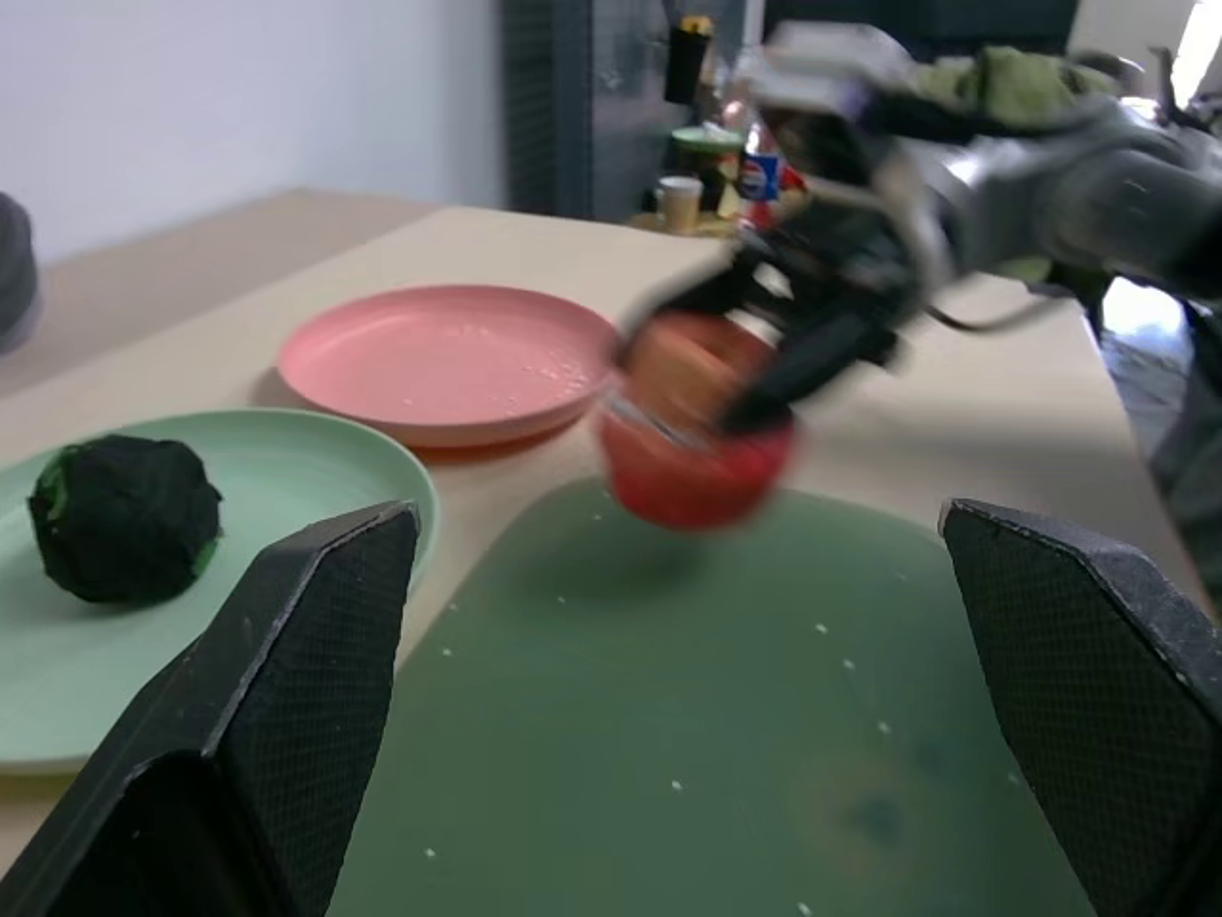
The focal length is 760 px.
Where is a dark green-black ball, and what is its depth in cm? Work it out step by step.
Location: (125, 507)
Edges: (125, 436), (125, 600)
Size in the image = 600 − 436 = 164 px
Real size ≈ 5.9 cm
Distance = focal length × real size ÷ size in the image = 760 × 5.9 ÷ 164 = 27.3 cm
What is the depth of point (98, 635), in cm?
25.9
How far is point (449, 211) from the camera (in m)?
0.778
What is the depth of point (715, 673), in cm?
25.2
